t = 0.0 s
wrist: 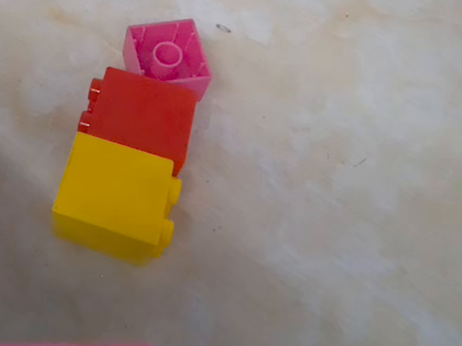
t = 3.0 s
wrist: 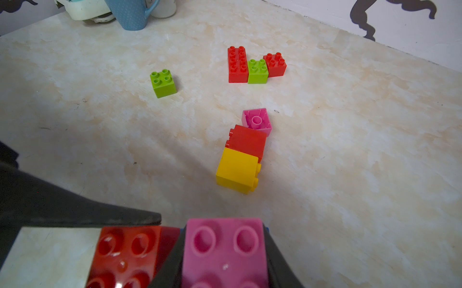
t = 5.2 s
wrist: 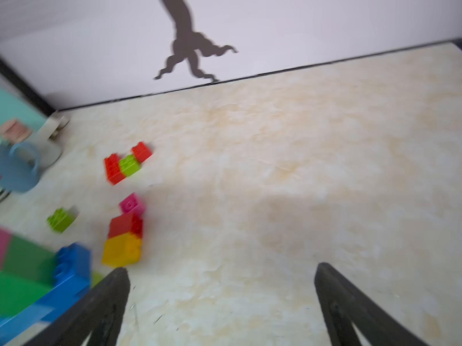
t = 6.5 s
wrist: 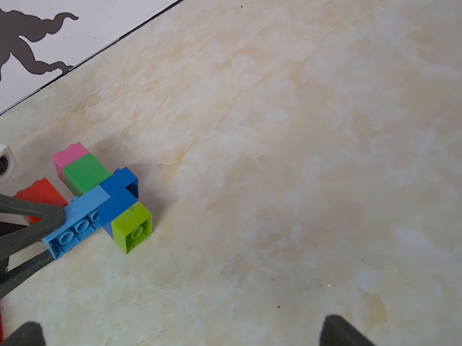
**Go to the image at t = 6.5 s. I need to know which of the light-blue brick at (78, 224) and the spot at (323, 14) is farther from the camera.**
The spot at (323, 14).

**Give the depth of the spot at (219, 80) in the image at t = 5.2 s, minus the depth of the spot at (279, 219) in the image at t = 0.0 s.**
12.9 in.

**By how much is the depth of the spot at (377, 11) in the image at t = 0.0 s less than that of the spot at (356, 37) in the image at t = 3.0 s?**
2.4 in.

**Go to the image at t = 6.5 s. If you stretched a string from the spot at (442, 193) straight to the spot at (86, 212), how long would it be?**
10.9 in.

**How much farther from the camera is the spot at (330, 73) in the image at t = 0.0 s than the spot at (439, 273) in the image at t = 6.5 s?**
1.9 in.

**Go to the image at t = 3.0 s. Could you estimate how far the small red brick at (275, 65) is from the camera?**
10.6 in.

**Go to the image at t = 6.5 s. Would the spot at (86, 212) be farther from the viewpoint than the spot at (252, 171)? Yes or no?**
No.

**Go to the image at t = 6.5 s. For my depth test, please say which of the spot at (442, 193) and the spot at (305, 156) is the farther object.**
The spot at (305, 156).

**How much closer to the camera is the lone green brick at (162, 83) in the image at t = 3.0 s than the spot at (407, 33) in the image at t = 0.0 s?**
1.6 in.

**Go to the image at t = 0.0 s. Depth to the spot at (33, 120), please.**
7.8 in.

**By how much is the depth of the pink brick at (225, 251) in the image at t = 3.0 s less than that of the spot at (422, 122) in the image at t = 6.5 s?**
7.7 in.

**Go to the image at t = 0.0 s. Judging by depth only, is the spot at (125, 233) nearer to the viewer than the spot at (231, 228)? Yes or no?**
Yes.

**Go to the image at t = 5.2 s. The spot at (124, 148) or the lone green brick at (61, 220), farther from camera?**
The spot at (124, 148).

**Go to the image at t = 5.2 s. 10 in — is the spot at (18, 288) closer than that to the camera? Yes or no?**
Yes.

